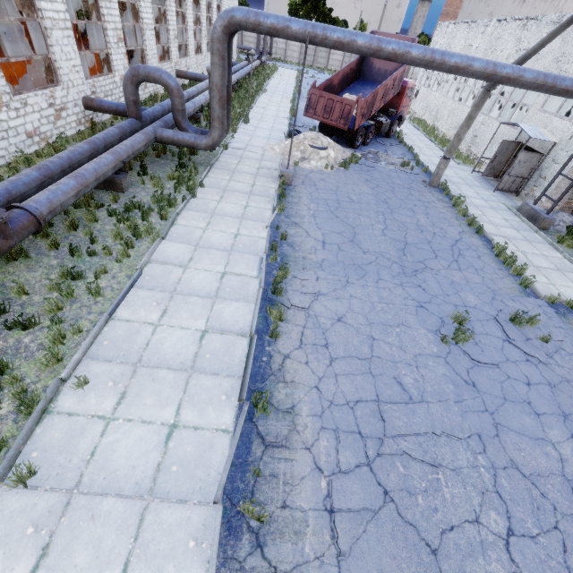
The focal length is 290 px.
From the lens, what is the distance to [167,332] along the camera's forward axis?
6.05 meters

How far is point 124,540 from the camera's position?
3.65 m

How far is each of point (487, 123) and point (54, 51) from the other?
986 inches

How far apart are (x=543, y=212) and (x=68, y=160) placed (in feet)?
63.4

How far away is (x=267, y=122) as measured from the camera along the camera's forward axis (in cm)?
2027

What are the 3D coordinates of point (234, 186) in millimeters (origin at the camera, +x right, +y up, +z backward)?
(-2148, 4094, -11750)

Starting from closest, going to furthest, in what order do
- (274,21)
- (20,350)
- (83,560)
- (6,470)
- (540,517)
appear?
1. (83,560)
2. (6,470)
3. (540,517)
4. (20,350)
5. (274,21)

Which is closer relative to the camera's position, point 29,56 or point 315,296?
point 315,296

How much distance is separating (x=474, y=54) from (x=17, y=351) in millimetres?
33070

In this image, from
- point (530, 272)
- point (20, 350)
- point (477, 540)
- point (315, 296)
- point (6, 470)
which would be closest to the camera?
point (6, 470)

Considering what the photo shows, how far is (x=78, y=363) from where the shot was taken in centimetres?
523

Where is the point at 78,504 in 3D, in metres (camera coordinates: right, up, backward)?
(-2.77, -2.90, -3.81)

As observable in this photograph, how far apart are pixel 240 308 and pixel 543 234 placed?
14202mm

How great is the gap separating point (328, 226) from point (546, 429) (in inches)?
309

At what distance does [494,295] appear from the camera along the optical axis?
8.91 meters

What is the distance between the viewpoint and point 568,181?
46.7 feet

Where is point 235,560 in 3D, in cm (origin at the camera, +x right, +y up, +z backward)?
(-66, -351, -368)

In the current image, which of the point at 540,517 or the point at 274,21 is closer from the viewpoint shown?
the point at 540,517

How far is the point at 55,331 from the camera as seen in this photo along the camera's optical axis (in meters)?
5.35

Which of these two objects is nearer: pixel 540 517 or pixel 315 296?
pixel 540 517

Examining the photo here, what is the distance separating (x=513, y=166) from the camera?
1595 cm

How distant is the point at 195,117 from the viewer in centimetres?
1705

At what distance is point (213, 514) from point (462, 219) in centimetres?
1405
